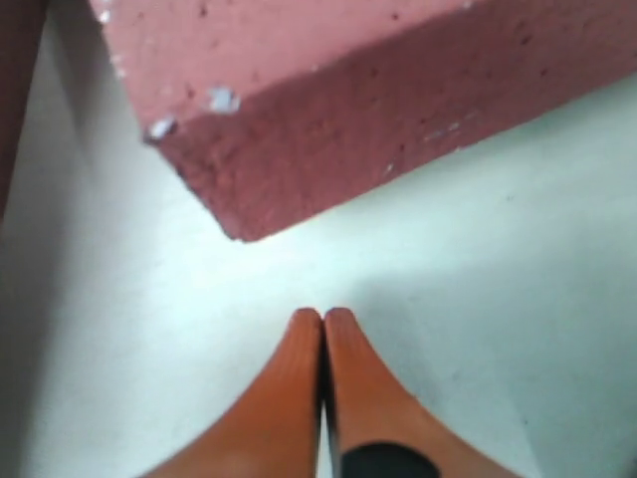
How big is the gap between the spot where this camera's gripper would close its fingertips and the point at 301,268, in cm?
3.0

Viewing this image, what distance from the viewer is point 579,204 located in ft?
0.52

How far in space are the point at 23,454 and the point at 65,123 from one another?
0.295 ft

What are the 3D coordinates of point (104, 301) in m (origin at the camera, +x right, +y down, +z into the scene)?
(-0.059, 0.023, 0.137)

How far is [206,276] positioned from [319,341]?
54 millimetres

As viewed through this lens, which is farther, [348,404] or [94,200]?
[94,200]

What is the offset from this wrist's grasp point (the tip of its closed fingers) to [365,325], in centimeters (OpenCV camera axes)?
(1.3, 0.0, 2.4)

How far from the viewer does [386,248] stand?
148 millimetres

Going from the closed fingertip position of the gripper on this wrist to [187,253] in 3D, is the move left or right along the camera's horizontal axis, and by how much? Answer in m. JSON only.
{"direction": "left", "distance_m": 0.039}

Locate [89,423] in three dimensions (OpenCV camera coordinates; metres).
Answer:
(-0.061, 0.055, 0.132)

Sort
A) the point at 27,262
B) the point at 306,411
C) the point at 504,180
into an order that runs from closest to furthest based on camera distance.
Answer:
the point at 306,411 → the point at 27,262 → the point at 504,180

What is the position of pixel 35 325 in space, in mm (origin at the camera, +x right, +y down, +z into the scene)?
(-76, 29, 134)

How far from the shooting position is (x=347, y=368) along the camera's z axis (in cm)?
8.7

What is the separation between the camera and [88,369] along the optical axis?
5.27 inches

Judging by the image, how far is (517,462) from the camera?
0.14 m

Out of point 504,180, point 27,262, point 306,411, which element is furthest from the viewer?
point 504,180

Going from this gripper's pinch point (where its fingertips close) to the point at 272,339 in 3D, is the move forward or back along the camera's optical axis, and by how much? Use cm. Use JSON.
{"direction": "forward", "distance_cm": 2.1}

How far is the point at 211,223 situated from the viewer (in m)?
0.14

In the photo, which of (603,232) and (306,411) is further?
(603,232)

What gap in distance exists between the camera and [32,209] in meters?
0.14

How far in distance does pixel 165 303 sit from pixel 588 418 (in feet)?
0.42

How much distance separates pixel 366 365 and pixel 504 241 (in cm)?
8.3

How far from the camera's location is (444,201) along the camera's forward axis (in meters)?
0.15

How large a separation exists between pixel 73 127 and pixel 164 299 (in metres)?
0.06

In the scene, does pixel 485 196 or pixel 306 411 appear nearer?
pixel 306 411

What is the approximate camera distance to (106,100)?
14.4cm
